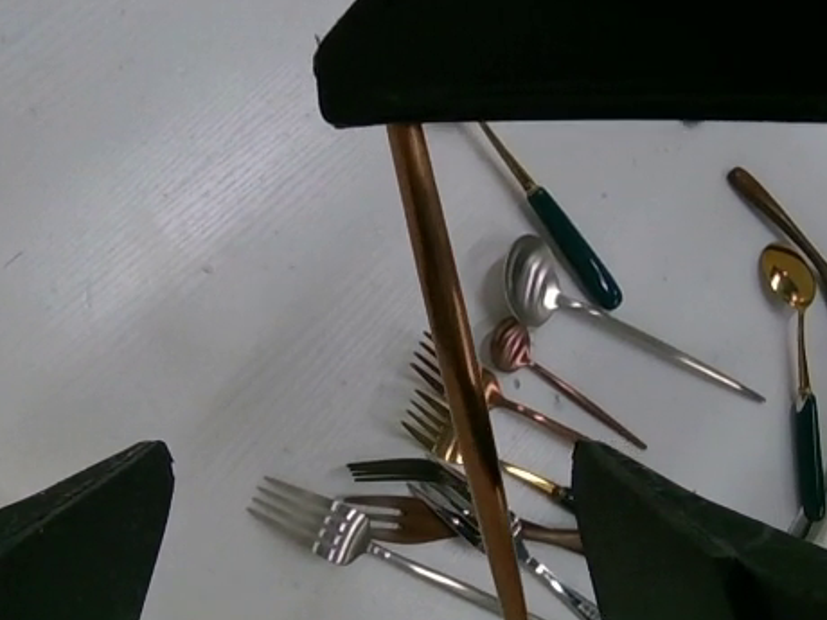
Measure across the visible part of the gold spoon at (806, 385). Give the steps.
True size ~ 16.4 cm
Edge pixels: (783, 246), (825, 494)
Apparent size = sqrt((825 - 783)**2 + (494 - 246)**2) = 252 px
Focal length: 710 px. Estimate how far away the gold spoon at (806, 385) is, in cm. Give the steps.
Distance from the camera = focal length * true size / apparent size = 710 * 16.4 / 252 = 46.2 cm
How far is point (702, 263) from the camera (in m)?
0.438
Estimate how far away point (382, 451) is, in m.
0.354
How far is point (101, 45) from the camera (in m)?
0.322
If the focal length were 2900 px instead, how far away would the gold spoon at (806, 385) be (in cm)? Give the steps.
Distance from the camera = focal length * true size / apparent size = 2900 * 16.4 / 252 = 188.7 cm
